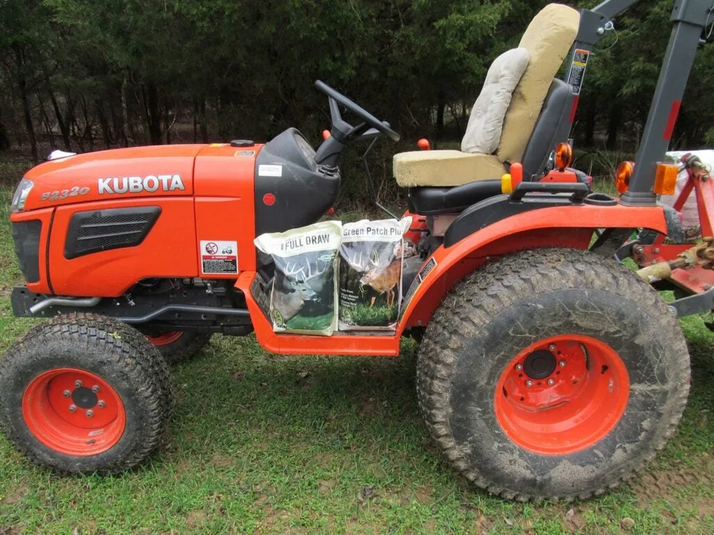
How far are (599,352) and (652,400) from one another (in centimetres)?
25

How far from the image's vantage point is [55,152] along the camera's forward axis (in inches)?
98.4

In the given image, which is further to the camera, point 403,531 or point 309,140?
point 309,140

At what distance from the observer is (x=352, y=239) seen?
2.13 metres

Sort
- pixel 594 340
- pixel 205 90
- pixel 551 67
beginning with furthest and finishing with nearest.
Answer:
1. pixel 205 90
2. pixel 551 67
3. pixel 594 340

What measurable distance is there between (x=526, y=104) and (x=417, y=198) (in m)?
0.65

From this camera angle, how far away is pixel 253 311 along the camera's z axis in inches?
85.4

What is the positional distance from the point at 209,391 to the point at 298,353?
1032 millimetres

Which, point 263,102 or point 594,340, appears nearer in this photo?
point 594,340

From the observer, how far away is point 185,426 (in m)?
2.63

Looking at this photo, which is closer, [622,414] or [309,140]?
[622,414]

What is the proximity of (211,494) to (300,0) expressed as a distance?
4.41 m

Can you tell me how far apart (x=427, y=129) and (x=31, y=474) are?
6.41m

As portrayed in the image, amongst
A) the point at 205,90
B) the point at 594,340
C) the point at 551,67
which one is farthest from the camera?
the point at 205,90

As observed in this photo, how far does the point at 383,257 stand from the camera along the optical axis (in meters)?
2.14

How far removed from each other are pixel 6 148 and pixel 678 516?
44.1 feet

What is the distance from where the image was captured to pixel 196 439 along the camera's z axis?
2.54 m

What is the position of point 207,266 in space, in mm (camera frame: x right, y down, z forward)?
(-658, -5, 2309)

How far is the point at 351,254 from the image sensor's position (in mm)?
2141

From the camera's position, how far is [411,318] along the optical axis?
2332mm

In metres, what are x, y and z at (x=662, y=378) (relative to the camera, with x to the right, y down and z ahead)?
(1.16, 0.42, 2.00)

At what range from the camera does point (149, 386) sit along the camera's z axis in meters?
2.20

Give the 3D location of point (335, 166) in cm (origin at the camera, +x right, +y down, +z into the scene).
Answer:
(-10, -48, 246)
